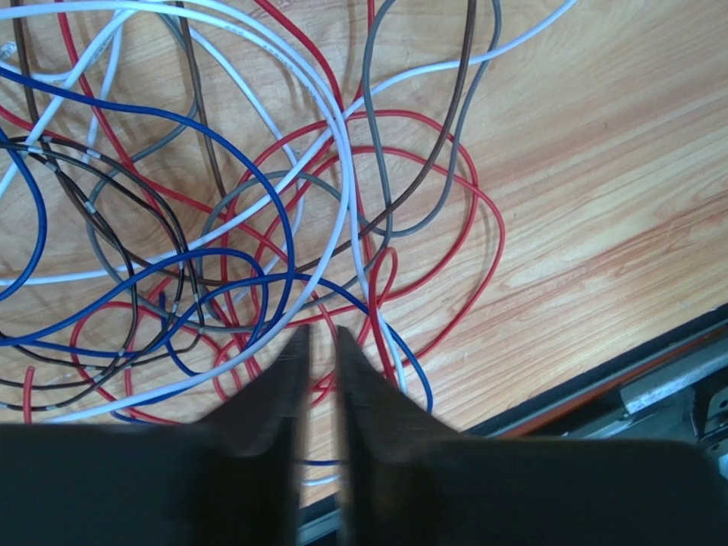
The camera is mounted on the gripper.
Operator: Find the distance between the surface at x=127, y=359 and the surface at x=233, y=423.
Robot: Approx. 10.4 cm
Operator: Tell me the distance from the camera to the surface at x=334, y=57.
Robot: Approx. 14.4 cm
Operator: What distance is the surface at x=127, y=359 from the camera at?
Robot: Approx. 15.7 cm
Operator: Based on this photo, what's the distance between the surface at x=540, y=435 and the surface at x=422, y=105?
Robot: Approx. 19.5 cm
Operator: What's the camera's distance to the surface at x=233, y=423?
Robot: Approx. 7.2 cm
